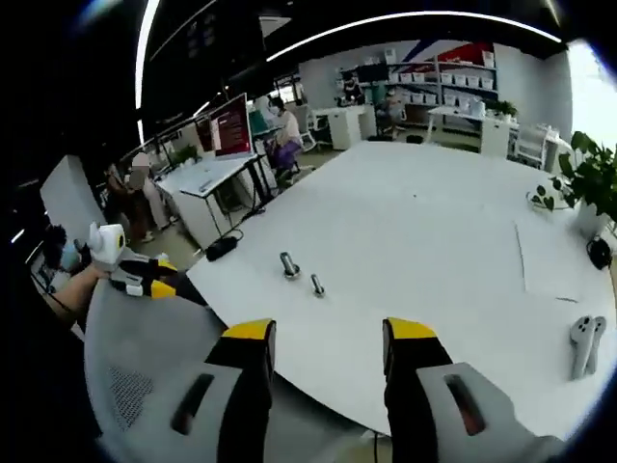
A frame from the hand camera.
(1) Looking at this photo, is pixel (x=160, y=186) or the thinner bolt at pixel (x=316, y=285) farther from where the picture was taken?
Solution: Pixel (x=160, y=186).
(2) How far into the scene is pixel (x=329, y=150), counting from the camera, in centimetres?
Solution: 376.9 cm.
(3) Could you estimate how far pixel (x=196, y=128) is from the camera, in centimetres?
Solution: 436.3 cm.
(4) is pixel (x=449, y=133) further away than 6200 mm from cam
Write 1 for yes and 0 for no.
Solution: 0
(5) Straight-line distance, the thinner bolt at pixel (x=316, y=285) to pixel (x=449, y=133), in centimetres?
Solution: 519.3 cm.
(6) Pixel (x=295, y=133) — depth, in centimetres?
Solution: 250.8 cm.
